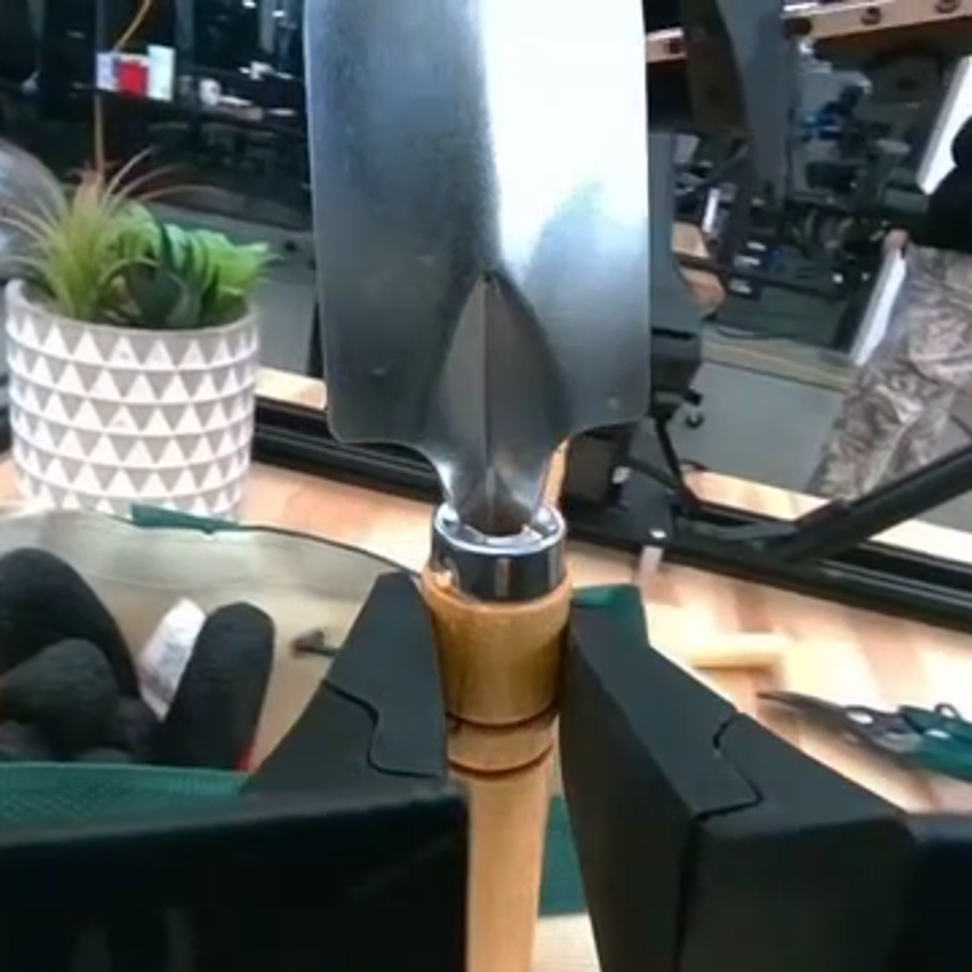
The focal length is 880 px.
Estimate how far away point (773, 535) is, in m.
0.565
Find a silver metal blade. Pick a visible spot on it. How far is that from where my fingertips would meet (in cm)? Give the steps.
Where the fingertips would meet: pixel (540, 647), depth ~ 11.0 cm
Silver metal blade: pixel (473, 93), depth ~ 8.2 cm
Ahead = object depth - fingertip depth = 8.2 - 11.0 = -2.8 cm
Right of the fingertips ~ -0.9 cm
Down from the fingertips ~ -5.7 cm
Distance = sqrt(ahead**2 + right**2 + down**2) = sqrt((-2.8)**2 + (-0.9)**2 + (-5.7)**2) = 6.4 cm
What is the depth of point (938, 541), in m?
0.670
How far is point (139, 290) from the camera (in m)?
0.435
